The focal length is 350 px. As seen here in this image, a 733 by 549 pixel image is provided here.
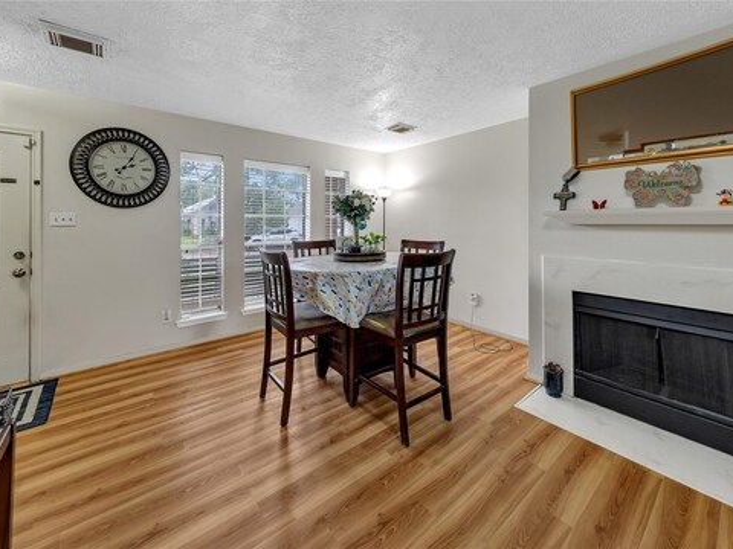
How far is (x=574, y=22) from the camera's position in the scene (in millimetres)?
1926

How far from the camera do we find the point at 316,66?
235cm

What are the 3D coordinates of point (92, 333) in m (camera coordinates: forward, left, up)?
(2.94, 2.40, -0.51)

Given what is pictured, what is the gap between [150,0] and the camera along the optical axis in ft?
5.46

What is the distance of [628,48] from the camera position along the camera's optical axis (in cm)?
221

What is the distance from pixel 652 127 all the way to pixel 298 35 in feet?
7.12

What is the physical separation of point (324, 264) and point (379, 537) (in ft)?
5.31

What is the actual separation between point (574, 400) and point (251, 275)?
3.23 metres

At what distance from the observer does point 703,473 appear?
1.84 metres

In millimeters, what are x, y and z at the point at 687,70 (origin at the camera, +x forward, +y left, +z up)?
(2098, -1814, 1157)

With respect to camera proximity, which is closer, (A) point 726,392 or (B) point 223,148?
(A) point 726,392

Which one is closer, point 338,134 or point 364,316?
point 364,316

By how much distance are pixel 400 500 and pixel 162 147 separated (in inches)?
135

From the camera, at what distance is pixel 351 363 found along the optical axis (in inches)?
93.4

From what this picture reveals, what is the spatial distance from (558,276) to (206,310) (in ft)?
10.8

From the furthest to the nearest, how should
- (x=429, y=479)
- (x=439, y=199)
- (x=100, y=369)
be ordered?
(x=439, y=199)
(x=100, y=369)
(x=429, y=479)

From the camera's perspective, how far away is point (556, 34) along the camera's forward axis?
2034 millimetres

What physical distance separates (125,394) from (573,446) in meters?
2.96

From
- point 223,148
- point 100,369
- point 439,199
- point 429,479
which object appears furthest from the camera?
point 439,199

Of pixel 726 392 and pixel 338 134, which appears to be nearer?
pixel 726 392

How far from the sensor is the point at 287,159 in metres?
4.05

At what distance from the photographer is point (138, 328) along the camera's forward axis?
3.18 meters

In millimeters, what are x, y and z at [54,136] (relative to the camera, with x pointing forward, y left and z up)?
(2694, 2515, 1107)
